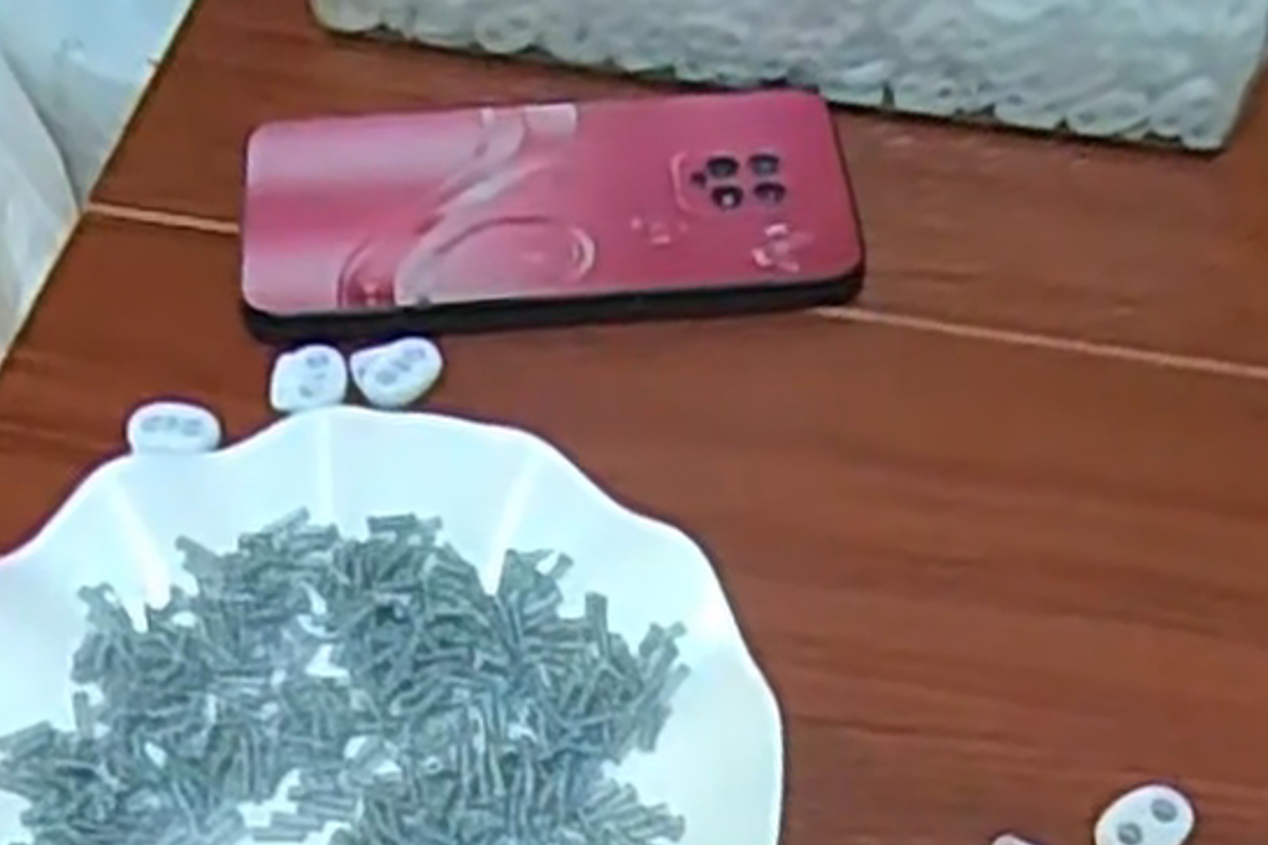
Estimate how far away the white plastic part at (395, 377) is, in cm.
46.0
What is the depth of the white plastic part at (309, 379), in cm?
45.8
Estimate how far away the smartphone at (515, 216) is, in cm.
49.1
